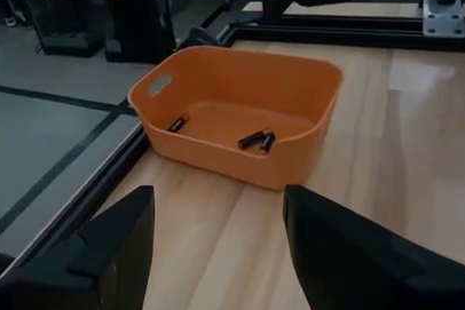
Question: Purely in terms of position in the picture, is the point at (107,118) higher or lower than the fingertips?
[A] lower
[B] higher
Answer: B

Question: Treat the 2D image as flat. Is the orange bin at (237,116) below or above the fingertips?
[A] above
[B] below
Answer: A

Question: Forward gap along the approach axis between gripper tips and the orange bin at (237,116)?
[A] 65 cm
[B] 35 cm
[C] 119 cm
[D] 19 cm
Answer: B

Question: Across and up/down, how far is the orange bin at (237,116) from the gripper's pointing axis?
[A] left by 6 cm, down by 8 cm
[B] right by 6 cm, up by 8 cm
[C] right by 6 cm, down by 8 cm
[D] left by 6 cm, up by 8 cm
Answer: C

